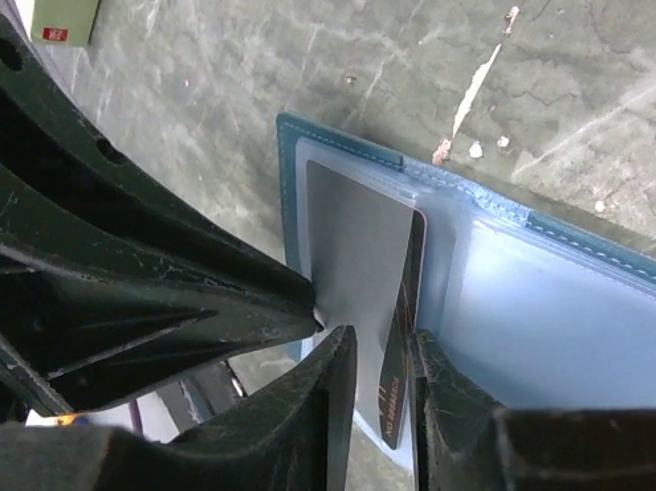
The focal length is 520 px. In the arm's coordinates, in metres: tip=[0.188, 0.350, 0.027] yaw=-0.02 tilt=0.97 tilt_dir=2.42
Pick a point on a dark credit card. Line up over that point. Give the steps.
Dark credit card: at (396, 368)
Going straight down, the gripper lands at: (416, 322)
Offset right in the picture ≈ -0.009 m
Offset up in the picture ≈ -0.018 m
Picture right, in the arm's axes = (cos(yaw), sin(yaw)) = (cos(-0.02), sin(-0.02)) = (1.000, -0.020)
Picture up, in the arm's axes = (-sin(yaw), cos(yaw)) = (0.020, 1.000)
Move = offset right × picture right + offset up × picture up = -0.009 × (1.000, -0.020) + (-0.018) × (0.020, 1.000) = (-0.009, -0.018) m
New position = tip + move = (0.188, 0.350) + (-0.009, -0.018) = (0.179, 0.332) m
Distance to move = √((-0.009)² + (-0.018)²) = 0.02012 m
Lined up before moving (within 0.02 m)? 0.02012 ≥ 0.02, so no
